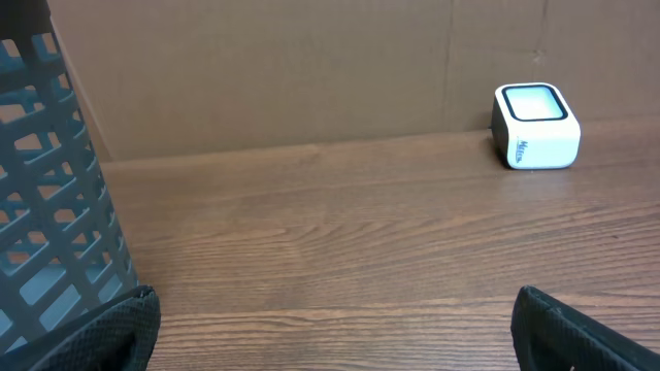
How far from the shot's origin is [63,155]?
0.201 meters

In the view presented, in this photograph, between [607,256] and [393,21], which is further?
[393,21]

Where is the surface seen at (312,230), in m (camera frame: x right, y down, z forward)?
(-0.022, 0.052, 0.402)

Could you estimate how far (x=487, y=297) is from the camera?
0.960 feet

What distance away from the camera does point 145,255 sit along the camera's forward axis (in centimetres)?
39.4

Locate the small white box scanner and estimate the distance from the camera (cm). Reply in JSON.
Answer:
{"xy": [536, 130], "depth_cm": 44.6}

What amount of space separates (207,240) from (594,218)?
443mm

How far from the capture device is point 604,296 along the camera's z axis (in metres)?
0.281

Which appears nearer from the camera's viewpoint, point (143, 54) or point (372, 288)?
point (372, 288)

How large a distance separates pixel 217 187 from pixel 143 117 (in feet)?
0.812

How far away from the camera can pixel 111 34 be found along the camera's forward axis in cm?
56.3

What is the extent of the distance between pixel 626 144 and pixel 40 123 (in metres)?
0.689

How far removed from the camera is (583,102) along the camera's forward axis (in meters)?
0.583

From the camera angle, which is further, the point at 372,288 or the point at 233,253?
the point at 233,253

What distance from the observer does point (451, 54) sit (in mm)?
554

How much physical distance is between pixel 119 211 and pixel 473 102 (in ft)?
1.977

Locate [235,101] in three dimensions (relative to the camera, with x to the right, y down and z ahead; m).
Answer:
(-0.174, -0.155, 0.609)

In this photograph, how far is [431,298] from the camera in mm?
299
